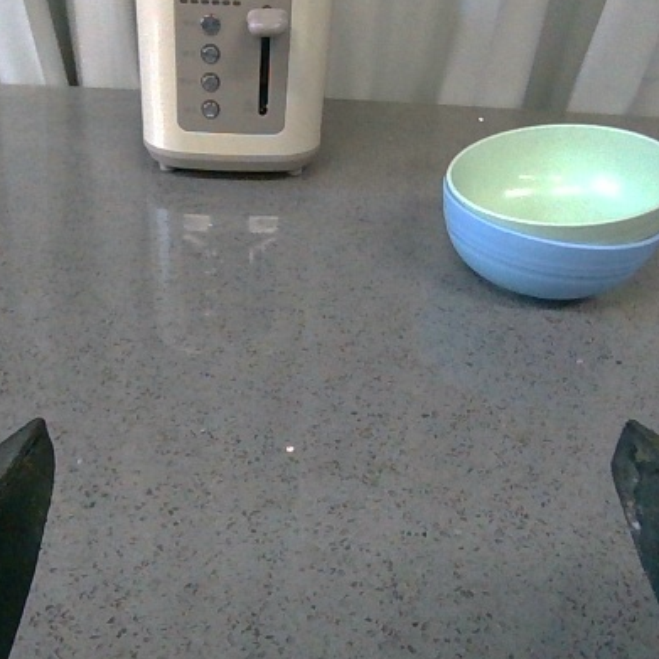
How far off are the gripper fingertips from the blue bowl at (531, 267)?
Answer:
31.8 cm in a straight line.
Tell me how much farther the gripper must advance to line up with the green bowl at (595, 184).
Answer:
35.4 cm ahead.
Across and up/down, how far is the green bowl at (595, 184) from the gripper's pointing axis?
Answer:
It's 21.6 cm to the right and 8.7 cm down.
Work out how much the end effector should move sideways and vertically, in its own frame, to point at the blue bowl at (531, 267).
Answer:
The in-plane displacement from the gripper axis to the blue bowl at (531, 267) amounts to 14.4 cm to the right and 10.4 cm down.
